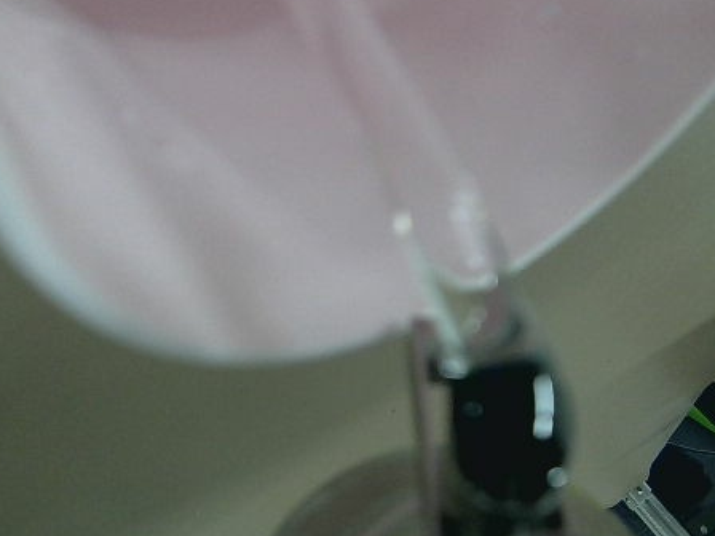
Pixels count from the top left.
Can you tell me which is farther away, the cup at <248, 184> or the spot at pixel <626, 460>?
The spot at pixel <626, 460>
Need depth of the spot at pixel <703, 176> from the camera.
About 16.7 inches
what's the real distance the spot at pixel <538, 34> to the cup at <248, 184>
About 1.5 inches
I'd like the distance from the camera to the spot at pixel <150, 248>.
About 2.5 inches
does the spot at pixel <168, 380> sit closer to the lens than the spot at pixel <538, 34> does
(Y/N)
N
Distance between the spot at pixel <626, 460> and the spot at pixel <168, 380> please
About 32.5 inches
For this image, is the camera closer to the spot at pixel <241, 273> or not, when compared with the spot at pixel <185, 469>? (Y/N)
Y
